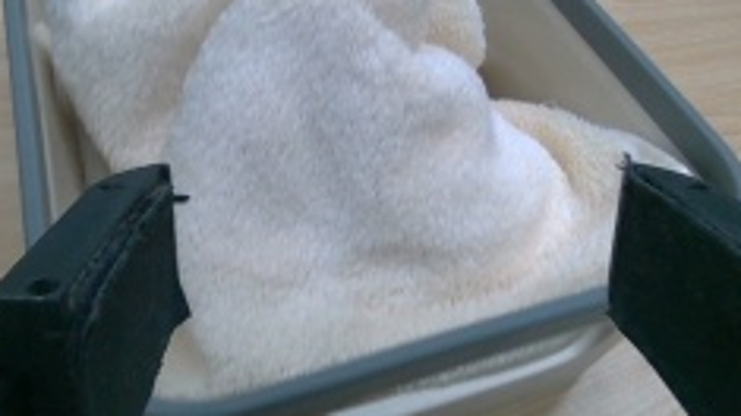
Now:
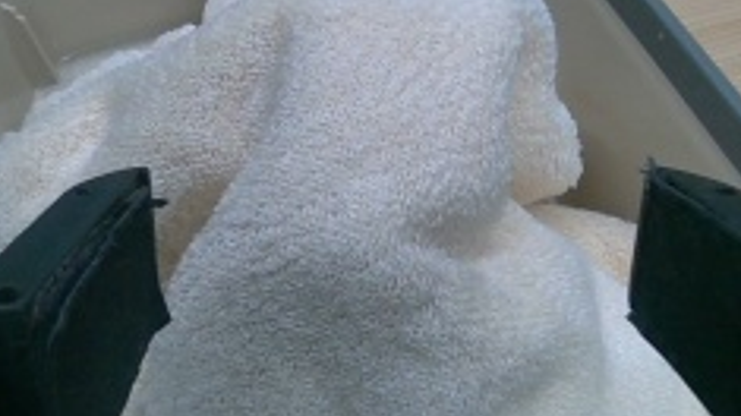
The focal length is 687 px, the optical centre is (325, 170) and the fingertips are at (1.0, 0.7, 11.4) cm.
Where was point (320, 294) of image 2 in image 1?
[303, 38]
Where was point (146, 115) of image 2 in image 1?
out of view
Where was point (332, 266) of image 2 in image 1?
[312, 16]
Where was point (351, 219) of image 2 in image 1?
out of view
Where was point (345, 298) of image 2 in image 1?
[319, 39]
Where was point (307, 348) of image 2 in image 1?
[293, 79]
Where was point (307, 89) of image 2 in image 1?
out of view
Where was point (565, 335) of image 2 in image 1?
[463, 98]
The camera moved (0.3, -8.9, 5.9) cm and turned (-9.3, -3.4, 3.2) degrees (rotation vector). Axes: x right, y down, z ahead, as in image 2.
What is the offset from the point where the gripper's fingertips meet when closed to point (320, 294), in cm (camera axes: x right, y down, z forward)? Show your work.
In image 1: (303, 38)
Lens distortion: small
Corrected for the turn = (303, 38) rotated by (9.3, 3.4, -3.2) degrees = (333, -82)
Shift in y = -82 - 294 = -376 px
Pixels from centre = -82 - 170 = -252 px
Depth = (focal length * move down - pixels from centre * move ahead) / shift = (687 * (-8.9) - (-252) * 5.9) / (-376) = (-6114.3 - (-1486.8)) / (-376) = -4627.5 / (-376) = 12.3 cm
Right of the camera = (x - centre x) * depth / focal length = (320 - 325) * 12.3 / 687 = -0.1 cm
Down from the camera = (y - centre y) * depth / focal length = (294 - 170) * 12.3 / 687 = 2.2 cm
Offset = (right, down, depth) - fingertips = (-0.1, 2.2, 12.3) - (1.0, 0.7, 11.4) = (-1.1, 1.5, 0.9) cm
Would the fingertips close on that exact spot? maybe
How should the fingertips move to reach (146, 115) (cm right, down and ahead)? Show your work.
In image 1: out of view, so can't triangulate
Estimated depth: about 14.1 cm
Right of the camera = (x - centre x) * depth / focal length = (146 - 325) * 14.1 / 687 = -3.7 cm
Down from the camera = (y - centre y) * depth / focal length = (115 - 170) * 14.1 / 687 = -1.1 cm
Offset = (right, down, depth) - fingertips = (-3.7, -1.1, 14.1) - (1.0, 0.7, 11.4) = (-4.7, -1.8, 2.7) cm
Would the fingertips close on that exact spot? no
